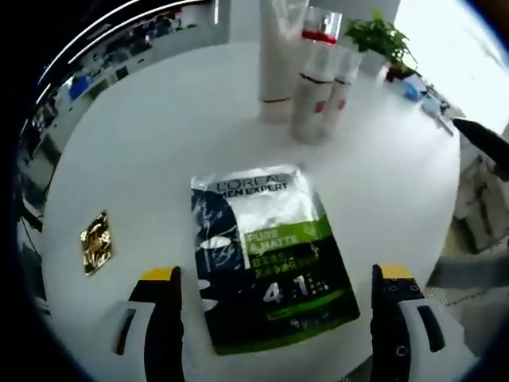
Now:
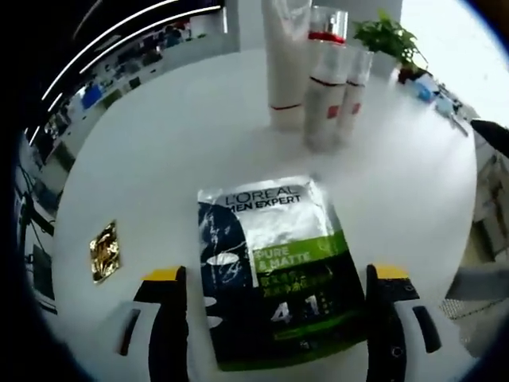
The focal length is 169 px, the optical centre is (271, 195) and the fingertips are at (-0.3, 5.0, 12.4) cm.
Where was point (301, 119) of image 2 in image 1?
[289, 112]
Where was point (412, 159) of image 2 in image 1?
[395, 154]
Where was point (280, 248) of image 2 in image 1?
[269, 231]
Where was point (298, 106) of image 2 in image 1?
[287, 99]
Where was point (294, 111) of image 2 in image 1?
[283, 104]
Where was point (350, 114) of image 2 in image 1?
[335, 110]
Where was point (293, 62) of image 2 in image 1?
[286, 59]
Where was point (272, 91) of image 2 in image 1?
[263, 85]
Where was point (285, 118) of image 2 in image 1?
[274, 110]
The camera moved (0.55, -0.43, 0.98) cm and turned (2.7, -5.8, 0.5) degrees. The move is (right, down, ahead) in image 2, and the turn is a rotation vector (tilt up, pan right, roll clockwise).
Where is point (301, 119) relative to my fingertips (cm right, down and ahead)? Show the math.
In image 1: (289, 112)
Lens distortion: small
Without the rotation = (289, 112) rotated by (-2.7, 5.8, -0.5) degrees = (305, 120)
Parallax in x = 305 - 301 = 4 px, too small to triangulate
Estimated depth ≈ 20.2 cm
Right of the camera ≈ 3.8 cm
Down from the camera ≈ -9.9 cm
Offset = (right, down, depth) - fingertips = (3.8, -9.9, 20.2) - (-0.3, 5.0, 12.4) = (4.1, -14.9, 7.8) cm
Between the fingers? no
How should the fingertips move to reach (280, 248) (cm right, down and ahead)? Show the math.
In image 1: (269, 231)
Lens distortion: small
Without the rotation = (269, 231) rotated by (-2.7, 5.8, -0.5) degrees = (287, 240)
Parallax in y = 240 - 248 = -8 px, too small to triangulate
Estimated depth ≈ 12.2 cm
Right of the camera ≈ 0.6 cm
Down from the camera ≈ 4.0 cm
Offset = (right, down, depth) - fingertips = (0.6, 4.0, 12.2) - (-0.3, 5.0, 12.4) = (0.9, -1.0, -0.2) cm
Between the fingers? maybe
